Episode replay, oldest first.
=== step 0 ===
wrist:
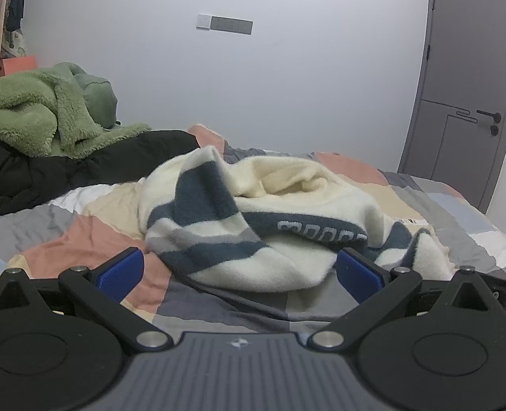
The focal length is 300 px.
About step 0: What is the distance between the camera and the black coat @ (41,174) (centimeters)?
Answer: About 48.6 cm.
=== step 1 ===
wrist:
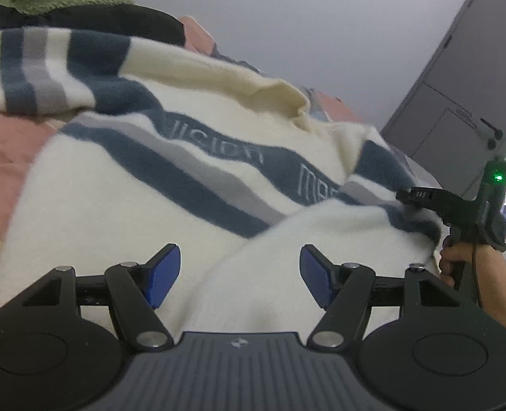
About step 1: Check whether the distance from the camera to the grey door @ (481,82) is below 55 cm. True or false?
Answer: False.
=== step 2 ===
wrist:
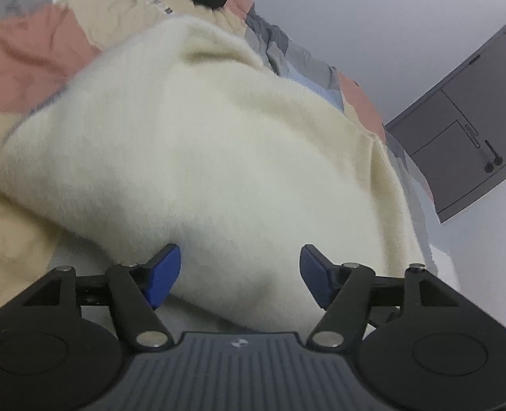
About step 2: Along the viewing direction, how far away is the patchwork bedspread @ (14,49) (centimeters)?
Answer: About 17.2 cm.
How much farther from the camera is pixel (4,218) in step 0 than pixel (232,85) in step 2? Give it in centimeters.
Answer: 11.8 cm.
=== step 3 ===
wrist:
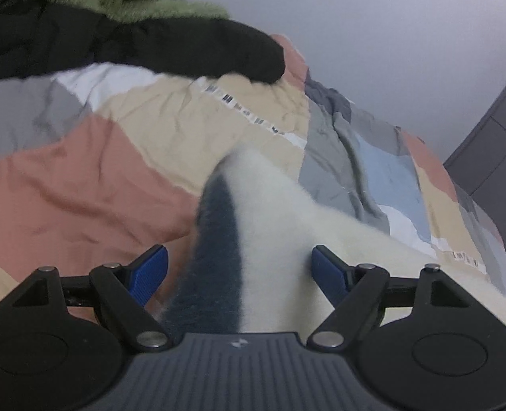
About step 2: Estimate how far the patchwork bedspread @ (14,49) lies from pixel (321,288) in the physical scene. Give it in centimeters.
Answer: About 29.7 cm.
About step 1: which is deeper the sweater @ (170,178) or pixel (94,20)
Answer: Pixel (94,20).
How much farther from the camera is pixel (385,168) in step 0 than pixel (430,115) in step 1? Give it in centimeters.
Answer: 53.5 cm.
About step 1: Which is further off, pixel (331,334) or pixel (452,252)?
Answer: Pixel (452,252).
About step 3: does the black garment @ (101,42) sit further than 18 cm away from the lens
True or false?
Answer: True.
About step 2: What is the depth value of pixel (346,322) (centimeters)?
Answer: About 7.1 cm.
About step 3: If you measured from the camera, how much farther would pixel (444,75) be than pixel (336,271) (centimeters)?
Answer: About 133.4 cm.
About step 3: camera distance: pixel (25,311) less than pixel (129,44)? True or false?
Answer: True.
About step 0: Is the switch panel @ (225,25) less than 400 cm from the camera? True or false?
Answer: True.
